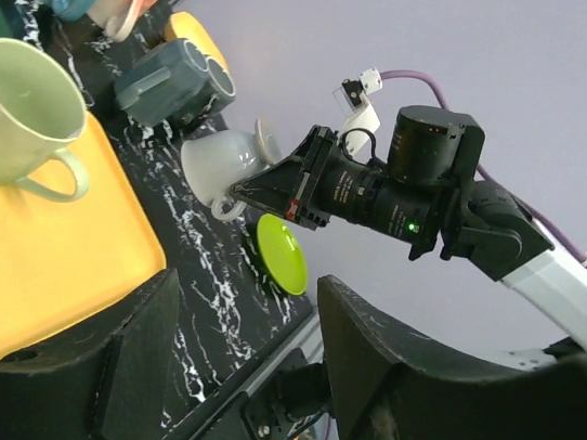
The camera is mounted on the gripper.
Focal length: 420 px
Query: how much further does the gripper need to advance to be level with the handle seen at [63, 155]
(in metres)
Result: 0.177 m.
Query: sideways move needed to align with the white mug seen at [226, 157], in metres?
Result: 0.032 m to the left.
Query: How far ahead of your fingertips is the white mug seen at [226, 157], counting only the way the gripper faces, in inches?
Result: 11.1 in.
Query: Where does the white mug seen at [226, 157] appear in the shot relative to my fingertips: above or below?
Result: Above.
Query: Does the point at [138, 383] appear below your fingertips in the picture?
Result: Yes.
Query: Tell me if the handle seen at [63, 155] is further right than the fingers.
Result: No.
